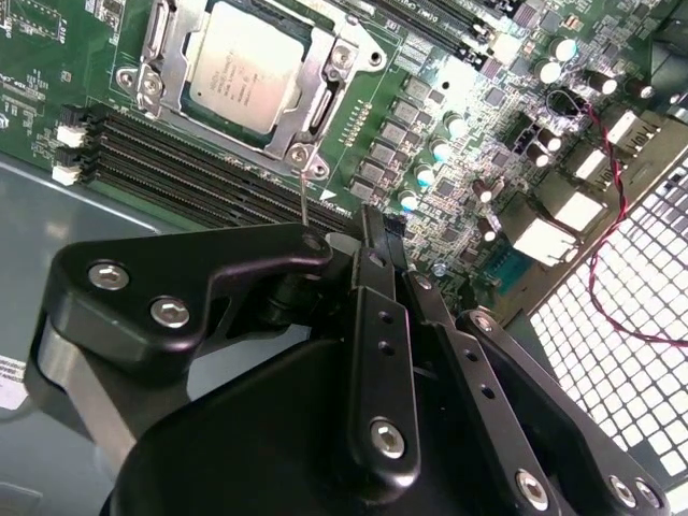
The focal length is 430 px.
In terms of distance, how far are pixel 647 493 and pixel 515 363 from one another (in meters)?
0.04

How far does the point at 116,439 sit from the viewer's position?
0.06 meters

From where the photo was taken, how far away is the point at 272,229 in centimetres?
10.7

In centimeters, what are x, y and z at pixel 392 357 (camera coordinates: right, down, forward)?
(1.0, 2.0, 8.2)

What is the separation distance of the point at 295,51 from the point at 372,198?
0.248ft

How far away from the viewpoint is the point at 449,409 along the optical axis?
0.08 m

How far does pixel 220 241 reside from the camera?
9.4 cm

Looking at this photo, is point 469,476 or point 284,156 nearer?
point 469,476

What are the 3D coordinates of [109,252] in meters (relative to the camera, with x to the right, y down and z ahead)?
(-0.042, -0.001, 0.076)

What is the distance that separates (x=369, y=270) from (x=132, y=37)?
150mm

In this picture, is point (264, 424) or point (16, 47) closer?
point (264, 424)

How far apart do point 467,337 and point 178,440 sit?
0.228 feet

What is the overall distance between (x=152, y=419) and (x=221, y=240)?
41 millimetres

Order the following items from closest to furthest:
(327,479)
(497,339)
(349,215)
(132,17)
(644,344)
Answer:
(327,479) < (497,339) < (644,344) < (132,17) < (349,215)

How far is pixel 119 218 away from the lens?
21.3 cm

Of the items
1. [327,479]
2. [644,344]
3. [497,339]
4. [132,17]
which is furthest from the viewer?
[132,17]

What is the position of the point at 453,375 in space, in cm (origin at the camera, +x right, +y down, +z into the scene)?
(2.3, 2.5, 8.7)

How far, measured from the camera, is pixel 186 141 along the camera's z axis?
0.658 ft

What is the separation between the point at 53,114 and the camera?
197mm

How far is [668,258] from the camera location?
147 millimetres

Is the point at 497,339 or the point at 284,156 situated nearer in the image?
the point at 497,339

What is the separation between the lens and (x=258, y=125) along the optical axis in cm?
18.8

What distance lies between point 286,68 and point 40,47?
0.355 feet
